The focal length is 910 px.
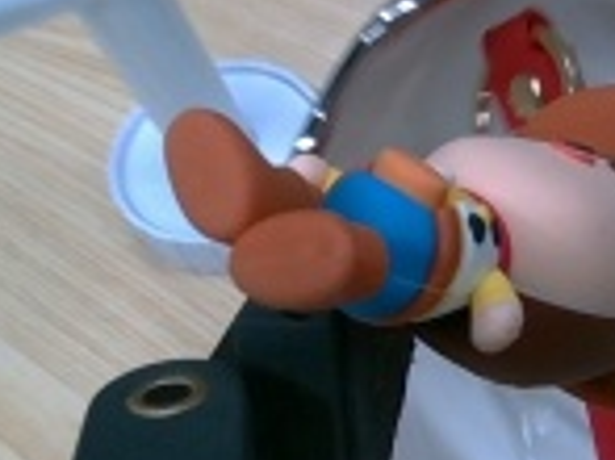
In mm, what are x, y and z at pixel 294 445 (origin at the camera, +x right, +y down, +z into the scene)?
(-1, 18, 79)

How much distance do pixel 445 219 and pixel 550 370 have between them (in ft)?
0.072

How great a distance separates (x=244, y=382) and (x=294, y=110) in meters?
0.179

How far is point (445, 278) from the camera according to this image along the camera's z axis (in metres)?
0.071

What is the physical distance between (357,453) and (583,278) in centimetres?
2.5

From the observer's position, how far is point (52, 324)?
25.6cm

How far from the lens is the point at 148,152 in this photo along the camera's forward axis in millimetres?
255

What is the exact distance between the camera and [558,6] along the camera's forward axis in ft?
0.441

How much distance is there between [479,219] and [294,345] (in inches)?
0.72

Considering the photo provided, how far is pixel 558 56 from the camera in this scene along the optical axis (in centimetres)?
14.1

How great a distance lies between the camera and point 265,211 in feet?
0.221

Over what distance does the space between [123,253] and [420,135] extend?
12.6 cm

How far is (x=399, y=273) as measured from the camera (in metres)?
0.068

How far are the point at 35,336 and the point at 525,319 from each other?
19.8cm

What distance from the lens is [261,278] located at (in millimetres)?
66

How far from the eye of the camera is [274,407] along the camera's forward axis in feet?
0.257

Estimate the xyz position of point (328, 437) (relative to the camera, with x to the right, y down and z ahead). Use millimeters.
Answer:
(2, 17, 78)

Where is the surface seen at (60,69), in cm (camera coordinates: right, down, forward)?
(-7.3, -4.9, 30.1)
